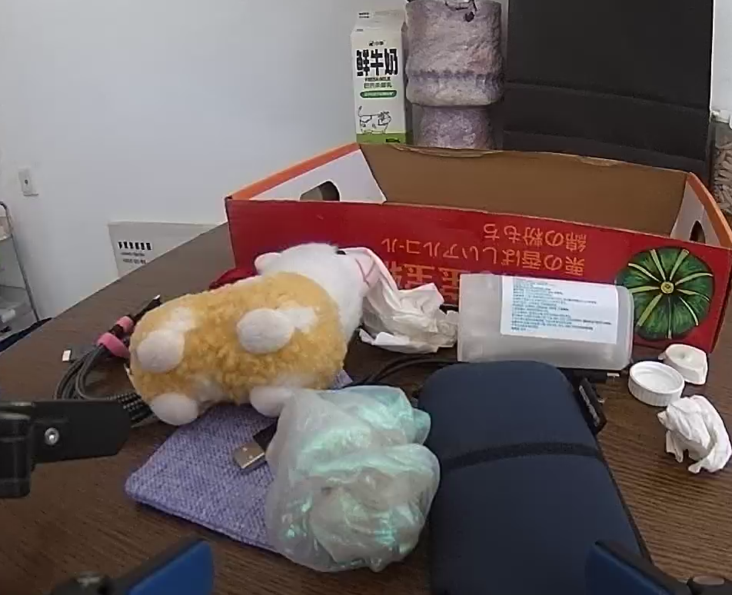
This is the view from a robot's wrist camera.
(1) What's the z-distance of the milk carton at (378, 85) from the camera? [inches]
Solution: about 30.5 in
(2) What's the z-distance of pixel (556, 517) from the camera? [inches]
Solution: about 6.5 in
(3) What's the z-distance of pixel (473, 388) from the camera? [inches]
Solution: about 9.2 in
(4) What's the z-distance of the red cardboard box at (476, 253) from the camera? [inches]
Solution: about 13.1 in
(5) What's the z-distance of pixel (68, 136) from the camera? [inches]
Solution: about 51.0 in
(6) What's the z-distance of pixel (214, 403) from the camera? [inches]
Solution: about 10.9 in
(7) What is the Euclidean distance between the milk carton at (378, 85) and the red cardboard box at (476, 253)? [inches]
Solution: about 20.6 in
